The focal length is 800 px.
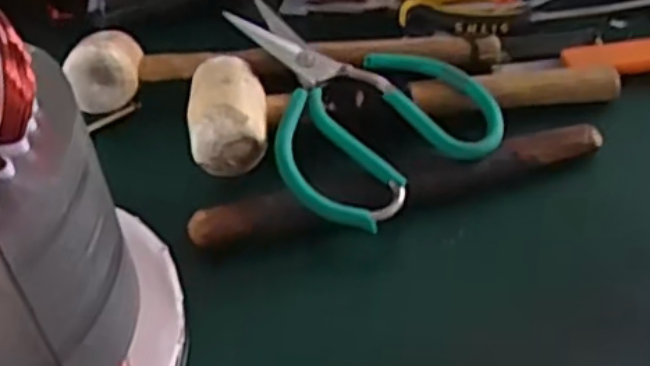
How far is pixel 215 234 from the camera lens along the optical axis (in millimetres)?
420

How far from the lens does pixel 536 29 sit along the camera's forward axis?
55.6 centimetres

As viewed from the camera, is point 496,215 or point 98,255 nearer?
point 98,255

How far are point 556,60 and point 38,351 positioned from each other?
14.71 inches

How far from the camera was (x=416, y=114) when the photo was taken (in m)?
0.45

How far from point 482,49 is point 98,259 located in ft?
0.96

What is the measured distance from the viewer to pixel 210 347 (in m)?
0.38

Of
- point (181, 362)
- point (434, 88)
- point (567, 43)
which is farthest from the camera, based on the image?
point (567, 43)

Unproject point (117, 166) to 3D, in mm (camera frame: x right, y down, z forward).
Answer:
(-125, -10, 487)

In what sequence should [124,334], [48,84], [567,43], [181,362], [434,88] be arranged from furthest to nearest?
[567,43] > [434,88] > [181,362] > [124,334] > [48,84]

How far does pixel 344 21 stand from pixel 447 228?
0.763ft

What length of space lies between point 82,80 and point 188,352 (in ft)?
0.62

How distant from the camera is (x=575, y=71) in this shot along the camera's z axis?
489 millimetres

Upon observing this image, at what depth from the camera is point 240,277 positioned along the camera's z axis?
414mm

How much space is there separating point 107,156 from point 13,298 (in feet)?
0.78

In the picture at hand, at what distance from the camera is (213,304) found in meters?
0.40

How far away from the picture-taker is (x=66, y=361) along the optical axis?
0.29 meters

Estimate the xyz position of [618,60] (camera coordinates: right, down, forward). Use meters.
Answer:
(0.186, -0.078, 0.502)

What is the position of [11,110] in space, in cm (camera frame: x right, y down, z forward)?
(-10.4, -2.4, 26.9)

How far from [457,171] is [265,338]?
139 mm

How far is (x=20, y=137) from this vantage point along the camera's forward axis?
272 millimetres

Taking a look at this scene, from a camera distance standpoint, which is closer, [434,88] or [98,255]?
[98,255]
